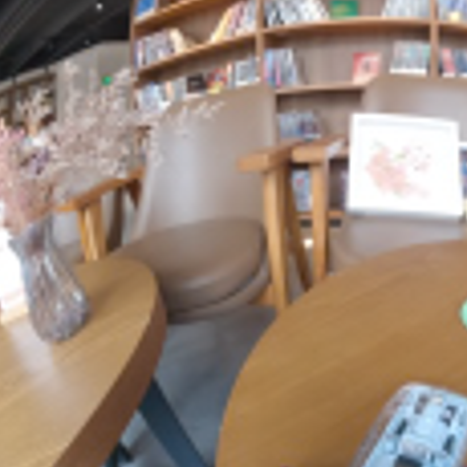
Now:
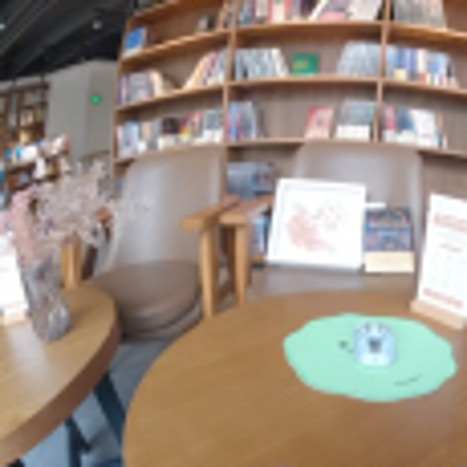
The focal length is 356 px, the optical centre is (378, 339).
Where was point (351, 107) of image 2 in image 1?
[403, 51]
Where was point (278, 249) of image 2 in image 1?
[359, 195]
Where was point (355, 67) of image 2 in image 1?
[403, 9]
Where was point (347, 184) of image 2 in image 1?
[434, 120]
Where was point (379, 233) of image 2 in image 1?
out of view
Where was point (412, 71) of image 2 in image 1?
[466, 13]
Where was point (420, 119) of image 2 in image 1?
out of view
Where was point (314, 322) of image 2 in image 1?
out of view
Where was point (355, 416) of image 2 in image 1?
out of view
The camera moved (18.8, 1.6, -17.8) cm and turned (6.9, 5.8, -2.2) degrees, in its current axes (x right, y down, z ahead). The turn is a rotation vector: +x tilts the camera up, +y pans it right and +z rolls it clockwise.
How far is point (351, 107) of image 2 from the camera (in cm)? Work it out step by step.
Same point in image 1: (403, 51)
Lens distortion: too large to triangulate
Depth ≈ 166.8 cm
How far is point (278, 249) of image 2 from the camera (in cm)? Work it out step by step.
Same point in image 1: (359, 195)
Lens distortion: too large to triangulate
Depth ≈ 104.8 cm
